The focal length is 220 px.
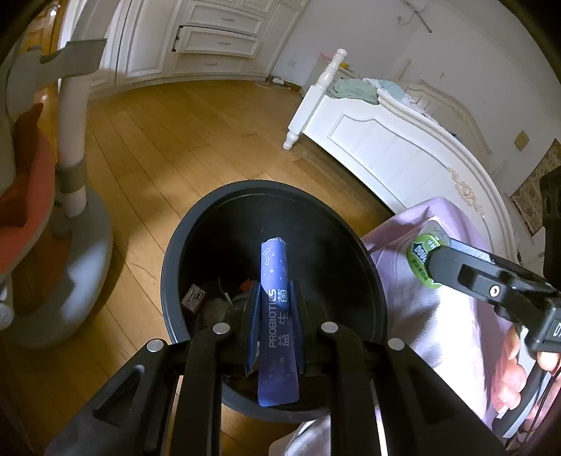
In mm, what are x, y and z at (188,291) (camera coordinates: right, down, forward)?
(-154, 100, 350)

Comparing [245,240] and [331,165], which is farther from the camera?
[331,165]

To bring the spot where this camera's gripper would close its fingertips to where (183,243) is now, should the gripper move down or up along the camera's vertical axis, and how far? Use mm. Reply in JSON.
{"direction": "up", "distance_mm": 27}

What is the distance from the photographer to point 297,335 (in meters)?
0.082

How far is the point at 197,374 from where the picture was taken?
0.054 metres

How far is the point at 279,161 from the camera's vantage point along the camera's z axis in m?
1.161

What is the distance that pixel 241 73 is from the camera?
176.7 centimetres

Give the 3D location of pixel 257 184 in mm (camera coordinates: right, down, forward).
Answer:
(-22, -62, 261)

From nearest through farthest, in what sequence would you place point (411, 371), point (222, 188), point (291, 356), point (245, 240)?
point (411, 371)
point (291, 356)
point (222, 188)
point (245, 240)

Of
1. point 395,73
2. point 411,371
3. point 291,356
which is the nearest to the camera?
point 411,371

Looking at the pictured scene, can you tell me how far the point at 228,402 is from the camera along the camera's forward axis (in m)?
0.120

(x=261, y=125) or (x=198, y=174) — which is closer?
(x=198, y=174)

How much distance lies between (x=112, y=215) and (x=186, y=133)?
0.628 metres

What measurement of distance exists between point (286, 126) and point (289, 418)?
1695 mm

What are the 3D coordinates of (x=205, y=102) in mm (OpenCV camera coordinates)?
(-505, -944, 1280)

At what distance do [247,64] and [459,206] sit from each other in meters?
2.236

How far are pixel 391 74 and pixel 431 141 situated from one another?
2258 millimetres

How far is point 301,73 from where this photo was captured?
7.237 ft

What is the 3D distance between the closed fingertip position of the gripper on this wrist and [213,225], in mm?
147

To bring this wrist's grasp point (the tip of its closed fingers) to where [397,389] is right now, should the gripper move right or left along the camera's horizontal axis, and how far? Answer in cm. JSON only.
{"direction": "right", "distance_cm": 3.8}

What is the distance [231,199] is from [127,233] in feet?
1.818

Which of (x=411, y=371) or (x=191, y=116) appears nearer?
(x=411, y=371)

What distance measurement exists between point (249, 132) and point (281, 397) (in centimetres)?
135.5

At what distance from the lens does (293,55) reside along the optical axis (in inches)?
76.80

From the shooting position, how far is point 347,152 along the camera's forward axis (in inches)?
43.05

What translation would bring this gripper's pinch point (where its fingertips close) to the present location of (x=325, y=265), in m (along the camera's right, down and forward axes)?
(0.083, 0.017, 0.224)

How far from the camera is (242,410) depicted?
121mm
